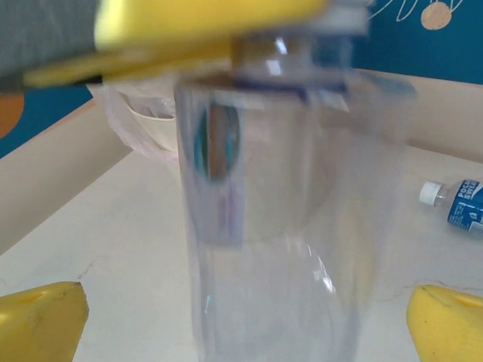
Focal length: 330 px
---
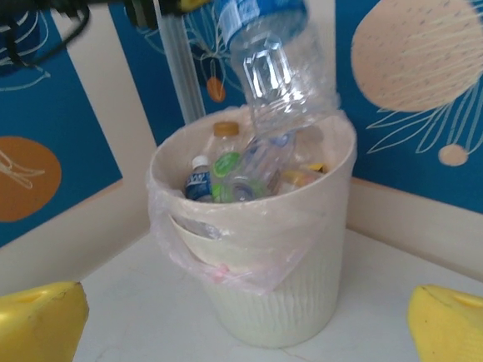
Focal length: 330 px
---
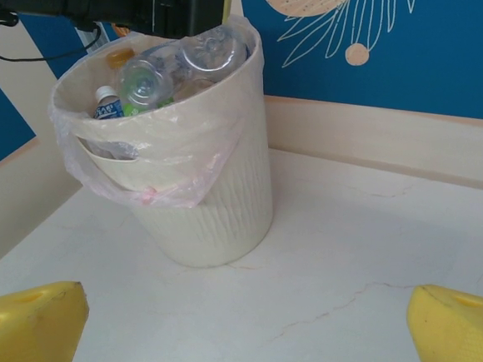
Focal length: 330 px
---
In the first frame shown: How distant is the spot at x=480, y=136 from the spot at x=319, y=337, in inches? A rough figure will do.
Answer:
about 15 inches
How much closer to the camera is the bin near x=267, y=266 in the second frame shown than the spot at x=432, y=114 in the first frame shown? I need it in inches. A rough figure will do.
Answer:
6 inches
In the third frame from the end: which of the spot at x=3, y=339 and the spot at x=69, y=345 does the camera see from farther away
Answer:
the spot at x=69, y=345
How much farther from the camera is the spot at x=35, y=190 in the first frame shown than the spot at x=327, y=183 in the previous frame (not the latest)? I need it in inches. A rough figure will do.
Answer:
14 inches
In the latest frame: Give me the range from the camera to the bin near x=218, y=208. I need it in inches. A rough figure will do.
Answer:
about 17 inches
